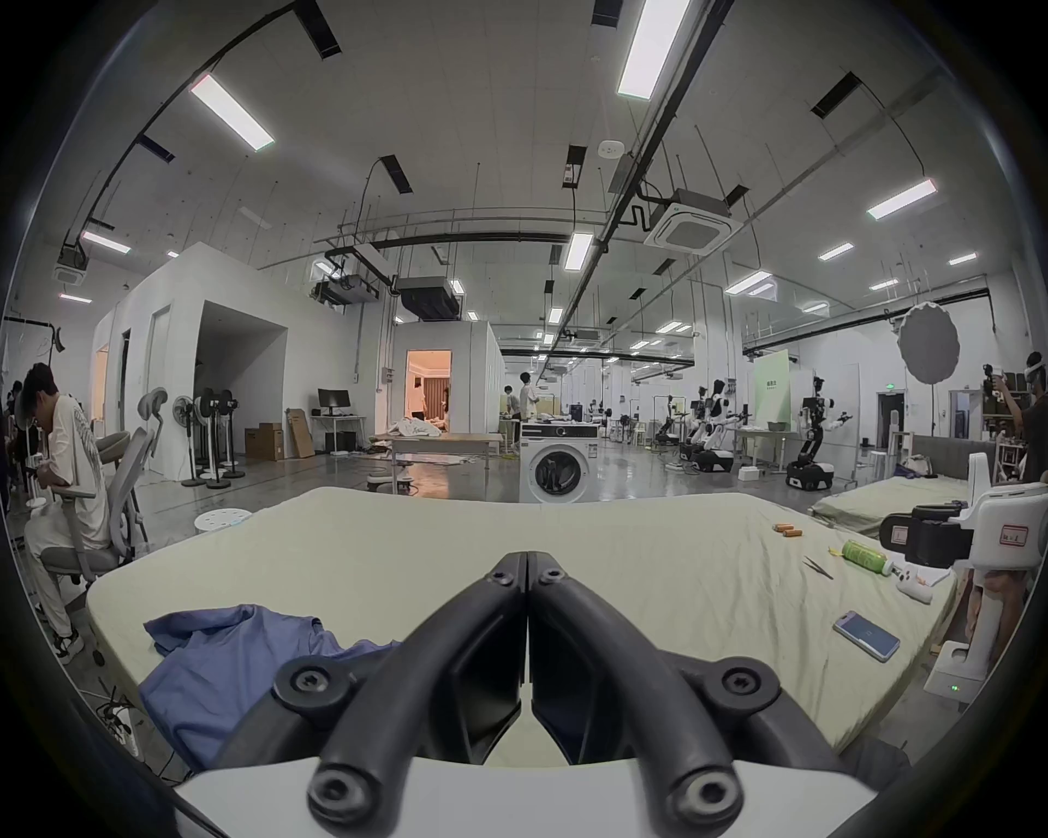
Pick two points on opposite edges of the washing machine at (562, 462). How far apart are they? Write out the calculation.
Physical size ≈ 54.4 cm
Edge pixels: (520, 461), (591, 463)
Size in the image = √((591 − 520)² + (463 − 461)²) = 71 px
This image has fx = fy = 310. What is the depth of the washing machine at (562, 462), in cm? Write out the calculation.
Depth = focal length × physical size ÷ size in the image = 310 × 54.4 ÷ 71 = 237.5 cm
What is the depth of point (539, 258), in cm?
779.4
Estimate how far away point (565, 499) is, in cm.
232.7
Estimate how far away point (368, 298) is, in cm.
598.8
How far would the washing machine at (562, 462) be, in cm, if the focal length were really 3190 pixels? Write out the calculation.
Depth = focal length × physical size ÷ size in the image = 3190 × 54.4 ÷ 71 = 2444.2 cm
